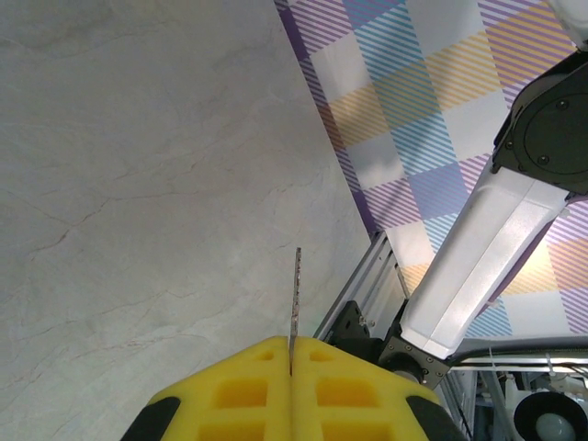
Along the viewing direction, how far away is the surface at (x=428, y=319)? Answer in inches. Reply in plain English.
Roughly 13.4 in.
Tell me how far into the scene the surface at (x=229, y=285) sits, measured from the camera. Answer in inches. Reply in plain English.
Looks like 13.9 in.
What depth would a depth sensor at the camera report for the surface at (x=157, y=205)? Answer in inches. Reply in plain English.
It's 12.2 in away.
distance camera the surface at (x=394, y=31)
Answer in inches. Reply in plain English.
Estimated at 22.2 in.
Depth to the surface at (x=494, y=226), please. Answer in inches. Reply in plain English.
The depth is 11.0 in.
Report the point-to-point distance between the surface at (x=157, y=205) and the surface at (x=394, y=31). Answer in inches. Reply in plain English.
Around 18.6 in, point to point.
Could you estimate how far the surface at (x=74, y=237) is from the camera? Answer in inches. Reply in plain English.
The depth is 9.8 in.
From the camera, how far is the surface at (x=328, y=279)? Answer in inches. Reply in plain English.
It's roughly 19.8 in from the lens.
